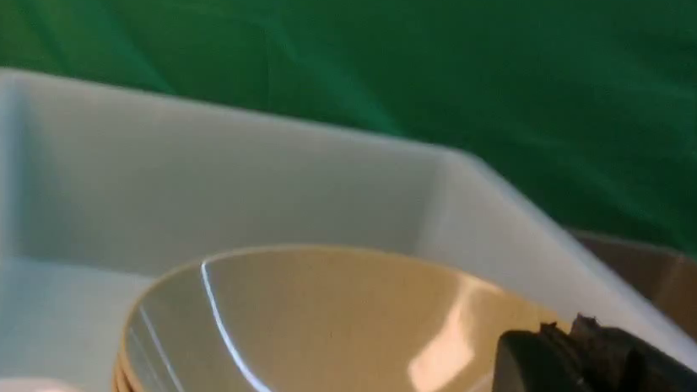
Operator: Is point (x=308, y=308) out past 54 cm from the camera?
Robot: No.
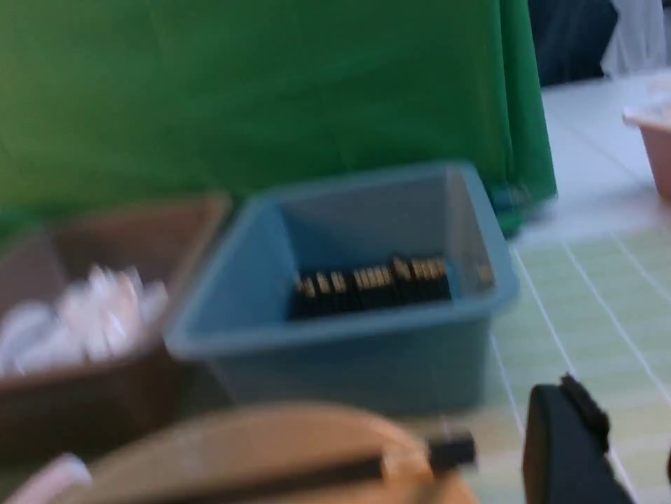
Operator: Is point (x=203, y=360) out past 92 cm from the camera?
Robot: No.
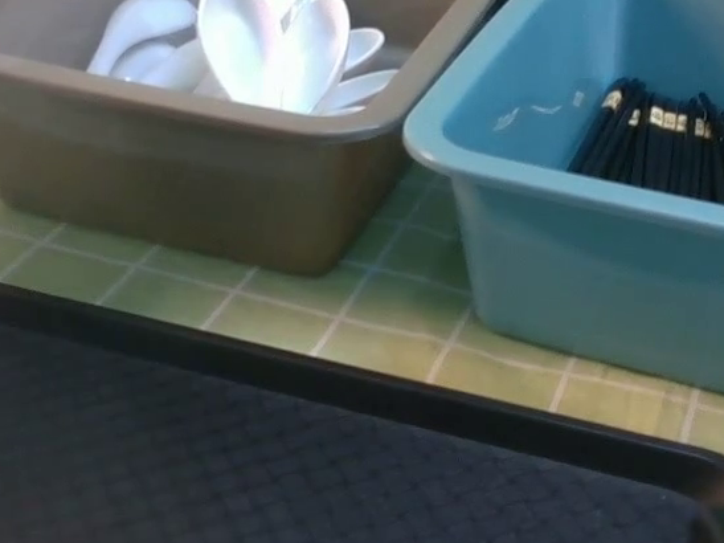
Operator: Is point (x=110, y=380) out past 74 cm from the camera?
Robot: No.
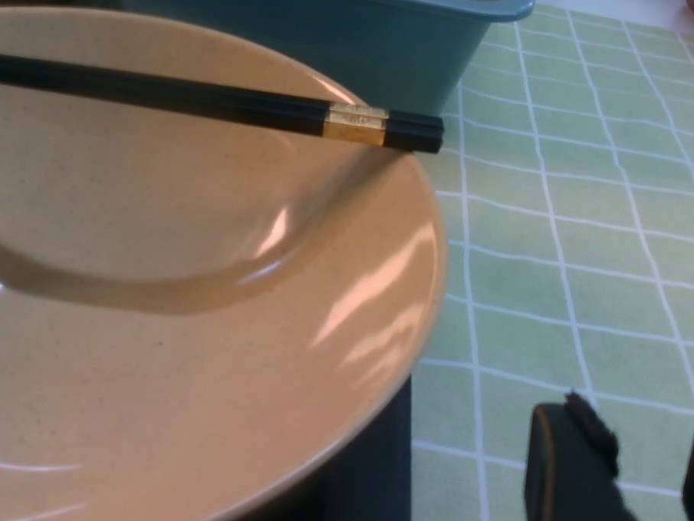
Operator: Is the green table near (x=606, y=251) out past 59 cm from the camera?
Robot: No.
